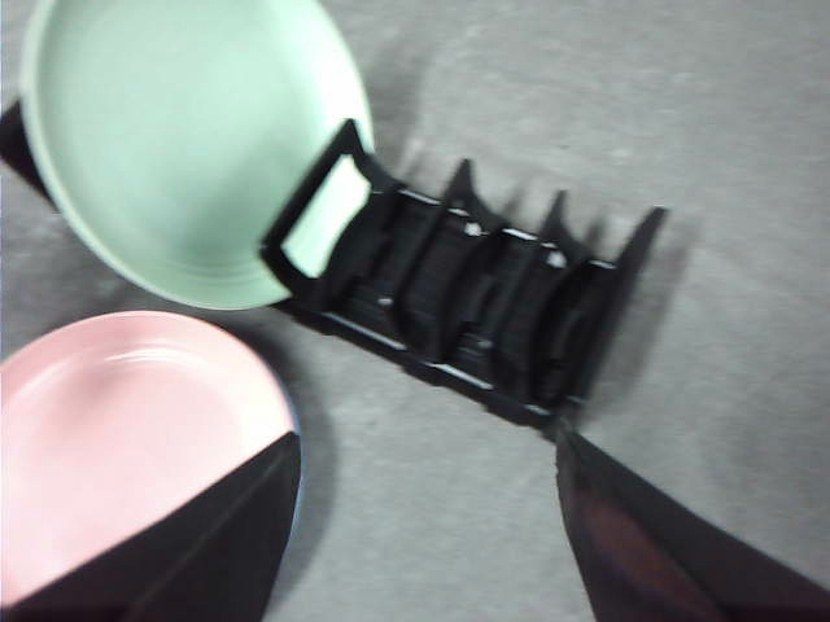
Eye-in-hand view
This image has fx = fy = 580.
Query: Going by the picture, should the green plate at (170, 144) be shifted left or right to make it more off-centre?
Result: left
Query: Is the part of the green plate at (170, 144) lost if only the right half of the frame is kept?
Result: yes
